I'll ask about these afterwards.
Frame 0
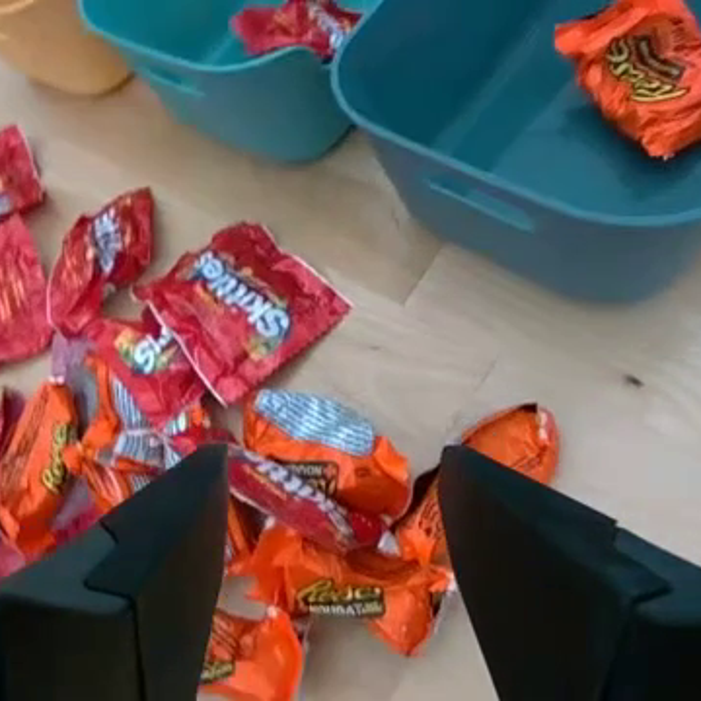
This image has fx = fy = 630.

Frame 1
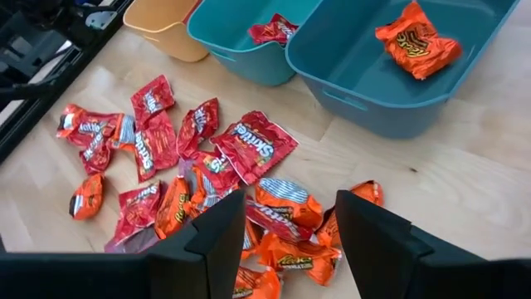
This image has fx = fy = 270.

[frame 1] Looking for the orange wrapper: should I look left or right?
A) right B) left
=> A) right
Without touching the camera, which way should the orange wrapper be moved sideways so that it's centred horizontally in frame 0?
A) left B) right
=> A) left
